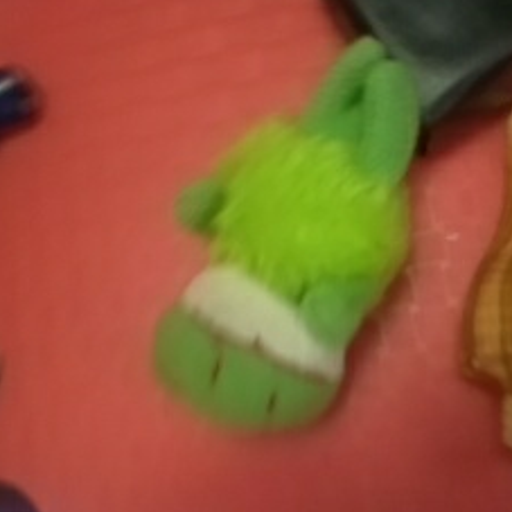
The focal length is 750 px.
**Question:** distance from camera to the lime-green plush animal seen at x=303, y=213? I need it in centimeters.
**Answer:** I'd say 13.5 cm.

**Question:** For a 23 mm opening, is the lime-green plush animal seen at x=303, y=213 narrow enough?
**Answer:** nope

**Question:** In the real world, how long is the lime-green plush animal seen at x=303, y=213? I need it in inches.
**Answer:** I'd put the lime-green plush animal seen at x=303, y=213 at 3.0 in.

